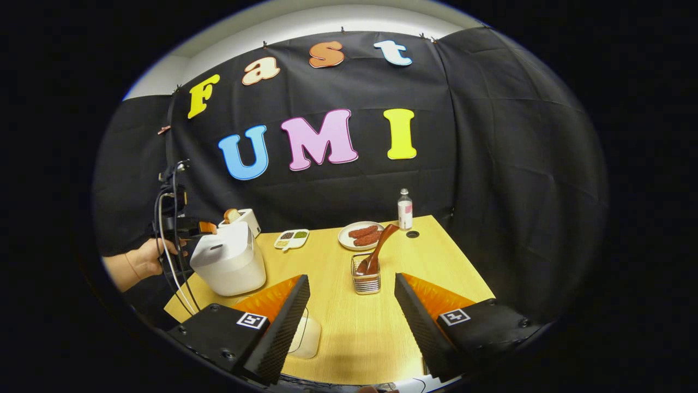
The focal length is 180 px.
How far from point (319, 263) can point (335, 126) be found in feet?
2.282

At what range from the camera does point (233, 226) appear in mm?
597

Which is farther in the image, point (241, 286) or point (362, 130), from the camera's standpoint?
point (362, 130)

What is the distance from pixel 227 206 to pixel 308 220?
534mm

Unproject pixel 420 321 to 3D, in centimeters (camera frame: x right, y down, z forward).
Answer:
(4.0, 7.8, 7.0)

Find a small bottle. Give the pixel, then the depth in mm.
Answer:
[404, 210], 681 mm

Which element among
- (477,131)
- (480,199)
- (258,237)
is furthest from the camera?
(258,237)

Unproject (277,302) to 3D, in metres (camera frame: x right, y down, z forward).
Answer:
(-0.049, 0.077, 0.091)

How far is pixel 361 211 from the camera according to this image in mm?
953

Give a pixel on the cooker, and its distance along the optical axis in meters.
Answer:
(229, 262), 0.381 meters

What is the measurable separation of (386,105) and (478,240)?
0.981 m

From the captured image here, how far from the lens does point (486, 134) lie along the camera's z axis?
0.614 m

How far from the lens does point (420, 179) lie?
0.893 metres

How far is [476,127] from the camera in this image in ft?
2.159

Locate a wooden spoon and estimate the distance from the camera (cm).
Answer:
(375, 251), 46.4 cm

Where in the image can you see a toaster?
(242, 218)

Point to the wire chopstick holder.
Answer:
(366,281)

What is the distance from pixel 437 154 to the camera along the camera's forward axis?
0.843 m

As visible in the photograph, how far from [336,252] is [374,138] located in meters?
0.622

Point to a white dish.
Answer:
[306,337]

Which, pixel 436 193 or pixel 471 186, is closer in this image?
pixel 471 186

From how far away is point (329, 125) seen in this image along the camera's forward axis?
0.776 metres

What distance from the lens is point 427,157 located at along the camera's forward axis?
849mm
